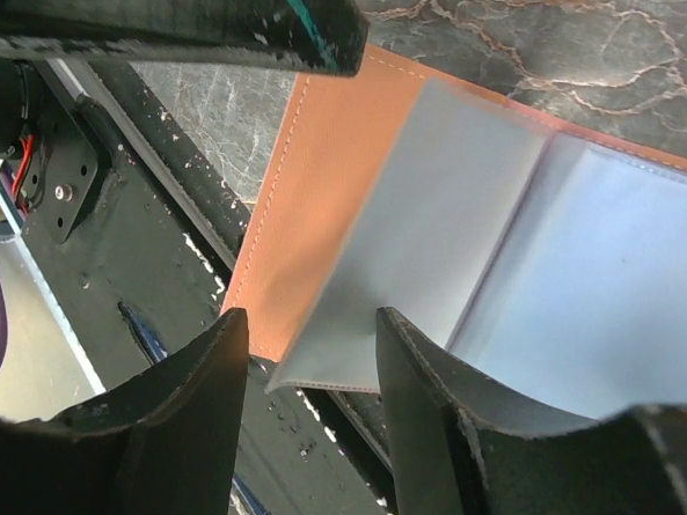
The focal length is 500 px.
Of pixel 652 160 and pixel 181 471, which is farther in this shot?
pixel 652 160

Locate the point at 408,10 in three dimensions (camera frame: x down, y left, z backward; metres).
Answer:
(-0.088, -0.023, -0.179)

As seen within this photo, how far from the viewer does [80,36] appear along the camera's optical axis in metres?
0.090

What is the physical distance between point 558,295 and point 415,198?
52 mm

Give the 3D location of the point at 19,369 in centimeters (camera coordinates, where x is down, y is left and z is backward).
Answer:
(8.1, 23.2, -34.3)

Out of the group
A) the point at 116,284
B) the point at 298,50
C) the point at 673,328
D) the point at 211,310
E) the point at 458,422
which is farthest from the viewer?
the point at 116,284

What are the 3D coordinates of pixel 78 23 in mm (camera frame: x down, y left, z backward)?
(-44, 50, -90)

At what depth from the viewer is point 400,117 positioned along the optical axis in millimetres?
145

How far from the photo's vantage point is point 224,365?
10.6cm

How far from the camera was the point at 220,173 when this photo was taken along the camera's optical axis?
0.765ft

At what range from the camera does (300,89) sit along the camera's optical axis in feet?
0.467

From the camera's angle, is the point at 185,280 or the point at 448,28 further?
the point at 185,280

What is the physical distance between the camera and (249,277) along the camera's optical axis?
15.8cm

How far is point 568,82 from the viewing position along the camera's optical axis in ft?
0.504

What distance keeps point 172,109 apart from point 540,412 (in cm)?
23.2

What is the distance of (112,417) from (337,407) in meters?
0.155

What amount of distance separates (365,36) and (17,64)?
28.7 centimetres

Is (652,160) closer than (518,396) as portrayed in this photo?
No

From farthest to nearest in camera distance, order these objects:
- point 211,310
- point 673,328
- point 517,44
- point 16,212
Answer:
point 16,212 > point 211,310 > point 517,44 > point 673,328

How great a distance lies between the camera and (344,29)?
0.103 m

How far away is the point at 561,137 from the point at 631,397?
7.7cm

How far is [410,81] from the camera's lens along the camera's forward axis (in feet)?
0.466

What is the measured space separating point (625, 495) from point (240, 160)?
210 mm
